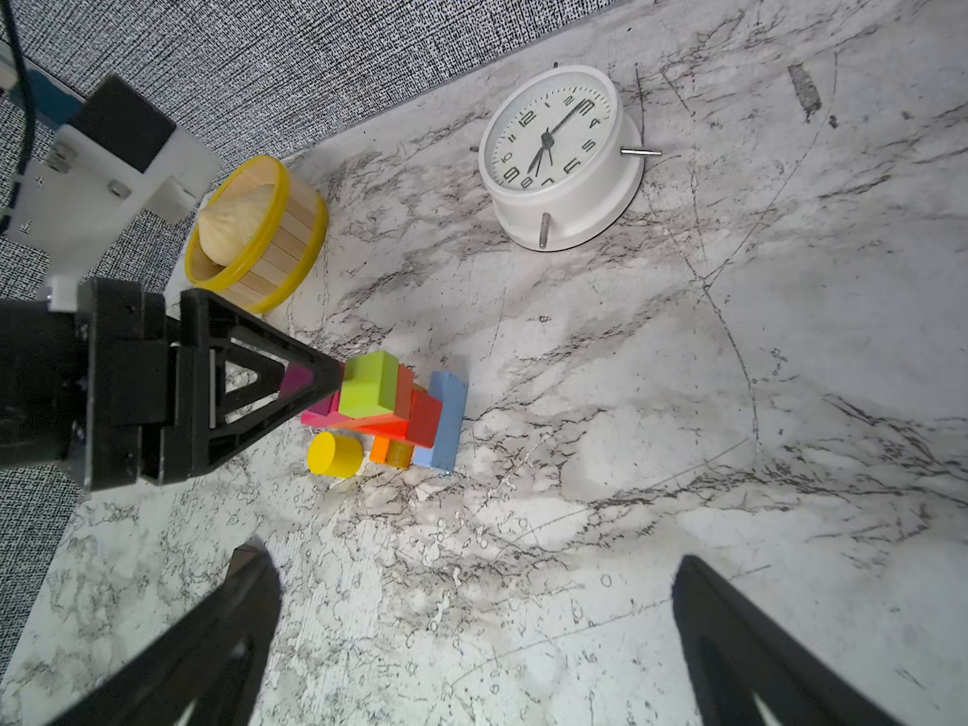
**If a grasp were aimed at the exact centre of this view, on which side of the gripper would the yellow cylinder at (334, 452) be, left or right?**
left

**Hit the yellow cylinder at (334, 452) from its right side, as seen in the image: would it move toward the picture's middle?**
no

